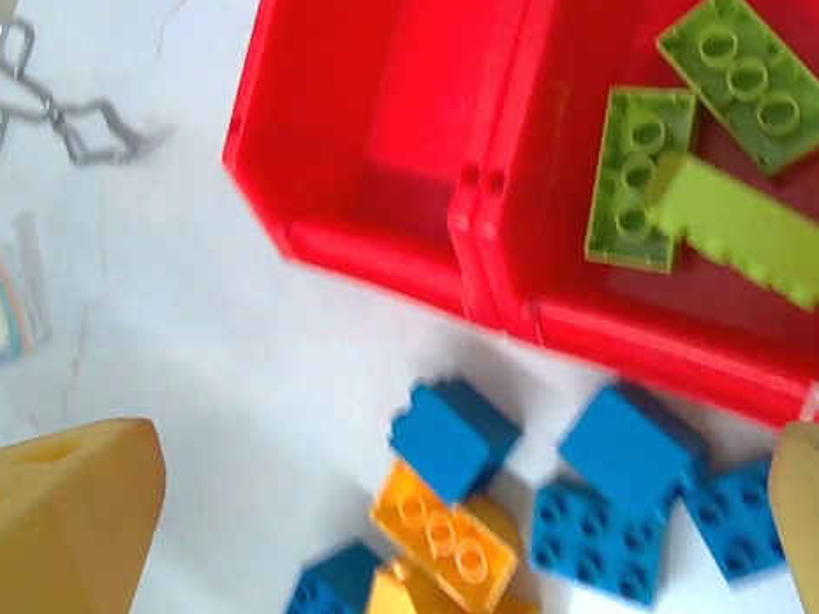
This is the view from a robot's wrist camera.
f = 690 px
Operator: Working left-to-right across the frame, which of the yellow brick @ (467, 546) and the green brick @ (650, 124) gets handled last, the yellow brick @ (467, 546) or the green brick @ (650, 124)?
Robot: the green brick
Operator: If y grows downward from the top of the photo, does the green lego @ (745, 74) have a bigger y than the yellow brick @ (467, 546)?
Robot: no
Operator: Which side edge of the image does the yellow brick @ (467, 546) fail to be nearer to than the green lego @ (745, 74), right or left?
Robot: right
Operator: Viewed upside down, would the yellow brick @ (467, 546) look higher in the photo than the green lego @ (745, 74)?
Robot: yes
